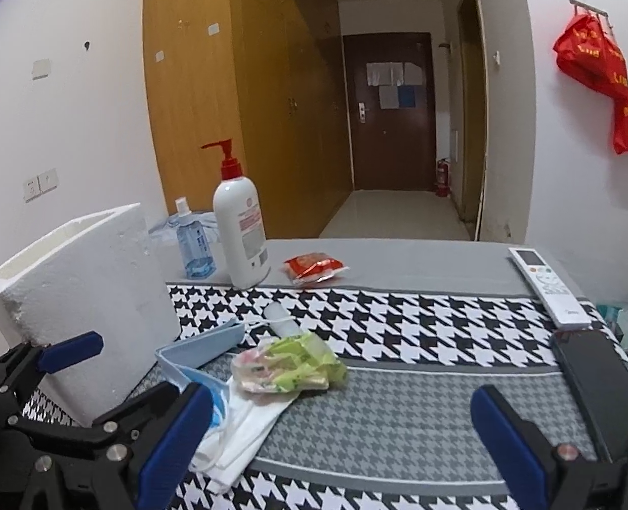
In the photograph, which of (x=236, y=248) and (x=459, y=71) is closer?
(x=236, y=248)

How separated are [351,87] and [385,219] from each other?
1.837 meters

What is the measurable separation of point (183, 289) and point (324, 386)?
0.994ft

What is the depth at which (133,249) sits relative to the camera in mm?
272

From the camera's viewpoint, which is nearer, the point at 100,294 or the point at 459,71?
the point at 100,294

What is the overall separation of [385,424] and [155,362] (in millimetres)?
247

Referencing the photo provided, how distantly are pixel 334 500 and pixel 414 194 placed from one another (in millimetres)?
3747

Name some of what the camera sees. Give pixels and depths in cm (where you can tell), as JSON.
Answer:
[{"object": "small blue spray bottle", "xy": [193, 246], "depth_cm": 45.8}, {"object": "remote", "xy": [548, 287], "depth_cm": 29.6}, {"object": "mask", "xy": [199, 357], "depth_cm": 27.8}, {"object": "dark phone", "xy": [604, 398]}]

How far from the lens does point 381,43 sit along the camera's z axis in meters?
3.031

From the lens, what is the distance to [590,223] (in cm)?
94.1

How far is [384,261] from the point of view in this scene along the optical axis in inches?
17.44

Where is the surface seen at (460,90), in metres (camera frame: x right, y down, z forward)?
(1.270, -1.552, 2.309)

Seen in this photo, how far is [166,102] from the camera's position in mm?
1406

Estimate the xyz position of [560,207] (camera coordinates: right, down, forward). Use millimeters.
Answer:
(1005, -238, 980)

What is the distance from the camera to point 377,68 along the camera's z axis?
3185 millimetres

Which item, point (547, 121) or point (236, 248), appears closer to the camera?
point (236, 248)

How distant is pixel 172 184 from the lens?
5.338 ft

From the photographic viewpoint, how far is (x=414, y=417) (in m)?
0.202
